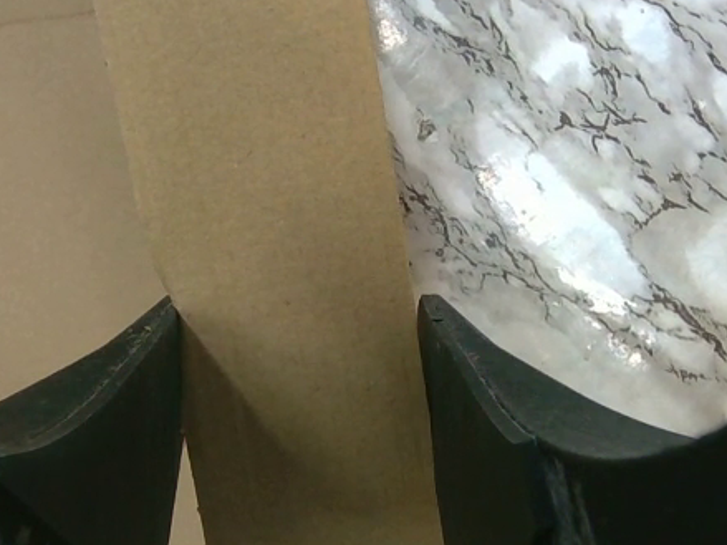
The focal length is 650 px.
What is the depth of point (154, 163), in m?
0.125
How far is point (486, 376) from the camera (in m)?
0.094
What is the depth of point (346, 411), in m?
0.129
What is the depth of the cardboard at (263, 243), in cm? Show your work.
Real size ≈ 4.8 cm
Edge pixels: (158, 263), (399, 219)
Size in the image = √((399 − 158)² + (263 − 219)²) = 245 px
Depth = focal length × real size ÷ size in the image = 650 × 4.8 ÷ 245 = 12.7 cm
